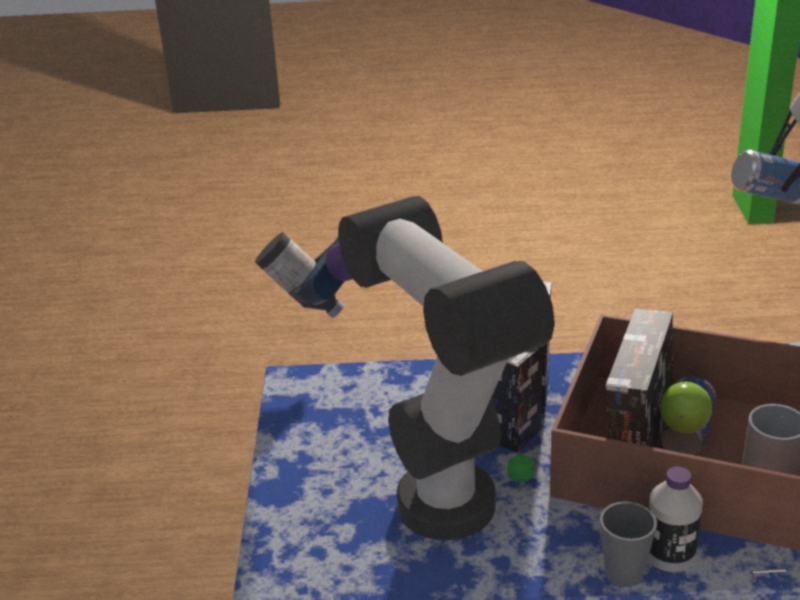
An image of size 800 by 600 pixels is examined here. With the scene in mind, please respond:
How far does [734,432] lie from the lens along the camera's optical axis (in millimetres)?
1740

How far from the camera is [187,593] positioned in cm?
254.5

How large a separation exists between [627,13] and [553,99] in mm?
1095

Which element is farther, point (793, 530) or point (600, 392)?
point (600, 392)

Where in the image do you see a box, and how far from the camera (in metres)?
(641,379), 1.597 metres

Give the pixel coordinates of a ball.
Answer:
(520, 468)

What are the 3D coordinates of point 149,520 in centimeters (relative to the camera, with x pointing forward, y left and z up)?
(274.5, 59.0, -51.9)

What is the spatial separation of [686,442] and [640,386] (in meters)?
0.151

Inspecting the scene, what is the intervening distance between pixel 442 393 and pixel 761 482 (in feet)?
1.429

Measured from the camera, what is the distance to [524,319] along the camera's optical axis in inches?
51.40

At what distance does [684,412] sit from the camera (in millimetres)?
1608

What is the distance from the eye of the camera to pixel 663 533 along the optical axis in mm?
1486

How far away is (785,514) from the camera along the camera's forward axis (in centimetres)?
151.3

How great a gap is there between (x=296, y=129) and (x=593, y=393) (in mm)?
2967

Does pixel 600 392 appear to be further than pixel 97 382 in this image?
No

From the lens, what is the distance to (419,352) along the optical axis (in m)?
3.273

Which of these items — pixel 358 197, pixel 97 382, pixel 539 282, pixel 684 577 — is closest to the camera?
pixel 539 282

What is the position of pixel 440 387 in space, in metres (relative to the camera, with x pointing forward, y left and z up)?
(1.428, -0.050, -0.107)

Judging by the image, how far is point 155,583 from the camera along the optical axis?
2.574m
